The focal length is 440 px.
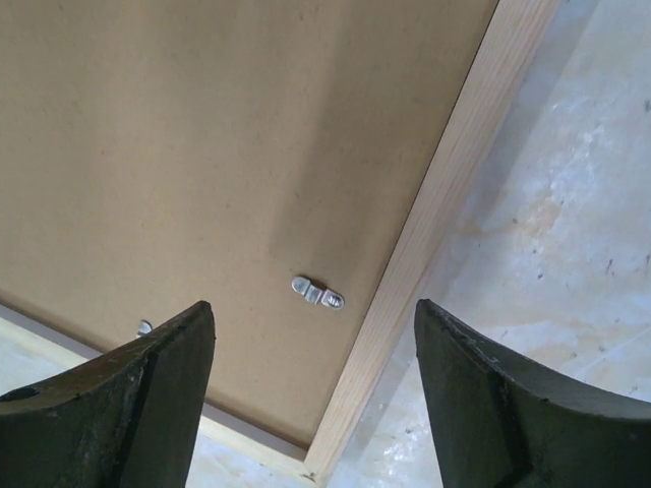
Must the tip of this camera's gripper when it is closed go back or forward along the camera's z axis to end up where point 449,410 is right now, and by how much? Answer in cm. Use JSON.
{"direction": "back", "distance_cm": 4.2}

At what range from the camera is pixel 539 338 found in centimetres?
17.4

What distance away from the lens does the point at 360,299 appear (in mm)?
180

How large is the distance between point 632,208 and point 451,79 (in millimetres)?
75

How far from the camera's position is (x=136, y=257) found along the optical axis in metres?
0.204

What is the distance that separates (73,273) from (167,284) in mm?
56

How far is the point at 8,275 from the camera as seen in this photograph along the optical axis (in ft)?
0.780

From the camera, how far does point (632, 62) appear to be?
13.0 centimetres

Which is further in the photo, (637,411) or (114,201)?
(114,201)

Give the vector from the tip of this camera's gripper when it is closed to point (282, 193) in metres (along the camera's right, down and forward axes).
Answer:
(-0.013, -0.041, 0.022)

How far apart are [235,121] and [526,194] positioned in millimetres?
109

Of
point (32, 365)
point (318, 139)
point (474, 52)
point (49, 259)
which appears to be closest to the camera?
point (474, 52)

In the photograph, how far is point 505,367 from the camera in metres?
0.088

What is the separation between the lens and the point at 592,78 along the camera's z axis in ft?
0.443

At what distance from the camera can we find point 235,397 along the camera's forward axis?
8.75 inches

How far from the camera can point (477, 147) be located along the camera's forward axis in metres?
0.138

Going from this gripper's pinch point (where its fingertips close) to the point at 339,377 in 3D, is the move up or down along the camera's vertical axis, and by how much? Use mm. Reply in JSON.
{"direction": "down", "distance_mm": 39}

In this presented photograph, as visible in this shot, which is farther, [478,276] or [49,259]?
[49,259]

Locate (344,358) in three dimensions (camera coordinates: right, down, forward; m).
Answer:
(0.008, 0.051, 0.194)

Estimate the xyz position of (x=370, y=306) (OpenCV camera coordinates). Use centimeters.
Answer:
(1.8, 2.5, 17.7)

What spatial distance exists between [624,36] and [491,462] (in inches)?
4.97

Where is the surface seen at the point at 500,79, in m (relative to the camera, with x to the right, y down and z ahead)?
(0.053, -0.050, 0.132)

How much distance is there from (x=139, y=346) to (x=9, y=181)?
0.164m

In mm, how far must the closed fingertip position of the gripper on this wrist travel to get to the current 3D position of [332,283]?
34

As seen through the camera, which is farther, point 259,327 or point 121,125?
point 259,327

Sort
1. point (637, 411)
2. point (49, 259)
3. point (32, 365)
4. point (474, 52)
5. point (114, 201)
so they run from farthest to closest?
1. point (32, 365)
2. point (49, 259)
3. point (114, 201)
4. point (474, 52)
5. point (637, 411)

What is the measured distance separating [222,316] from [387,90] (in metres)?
0.124
